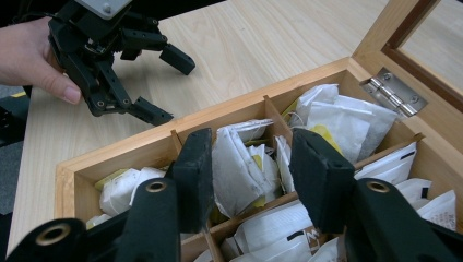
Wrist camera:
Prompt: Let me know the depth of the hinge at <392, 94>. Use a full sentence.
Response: Along the camera's viewing axis, the hinge at <392, 94> is 16.3 centimetres out.

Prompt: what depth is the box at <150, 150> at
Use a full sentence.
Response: The distance from the camera to the box at <150, 150> comes out to 16.3 centimetres.

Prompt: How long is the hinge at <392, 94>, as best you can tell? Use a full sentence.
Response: Based on the photo, the length of the hinge at <392, 94> is estimated at 3.6 centimetres.

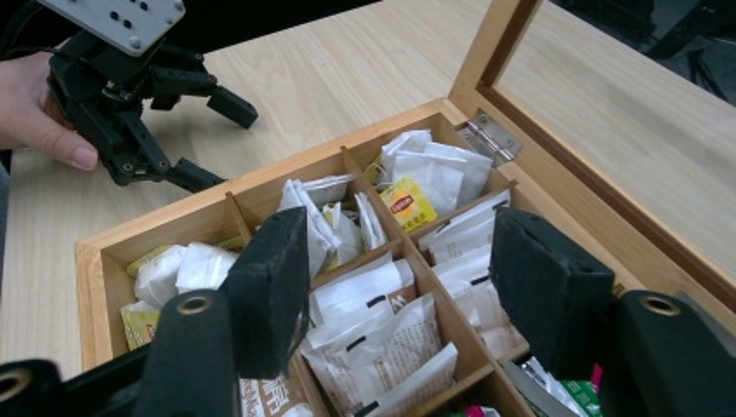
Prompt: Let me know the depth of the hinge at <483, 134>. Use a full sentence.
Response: Along the camera's viewing axis, the hinge at <483, 134> is 22.5 centimetres out.

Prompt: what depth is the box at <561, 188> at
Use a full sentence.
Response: The distance from the camera to the box at <561, 188> comes out to 19.3 centimetres.

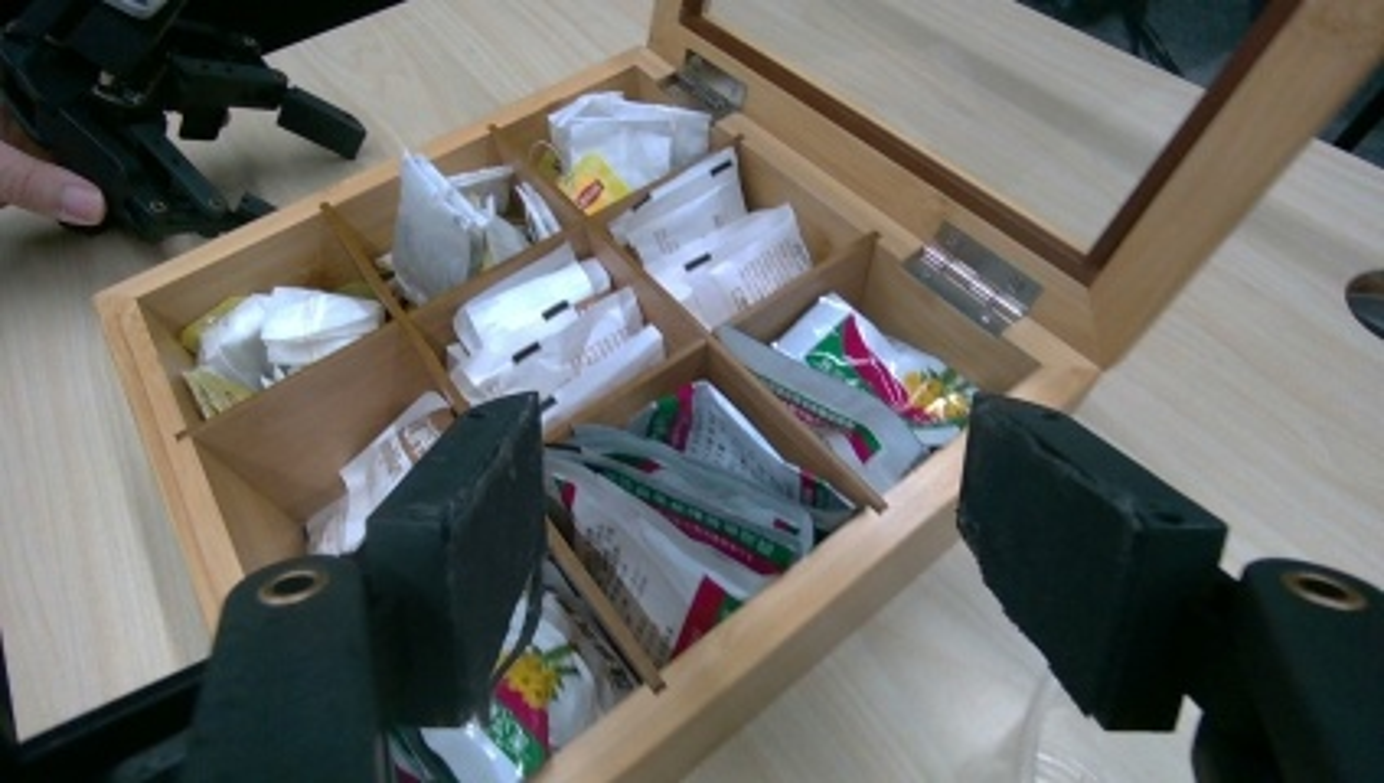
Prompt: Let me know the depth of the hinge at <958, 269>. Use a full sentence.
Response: Along the camera's viewing axis, the hinge at <958, 269> is 22.5 centimetres out.

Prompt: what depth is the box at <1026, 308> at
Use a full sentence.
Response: The distance from the camera to the box at <1026, 308> comes out to 21.3 centimetres.

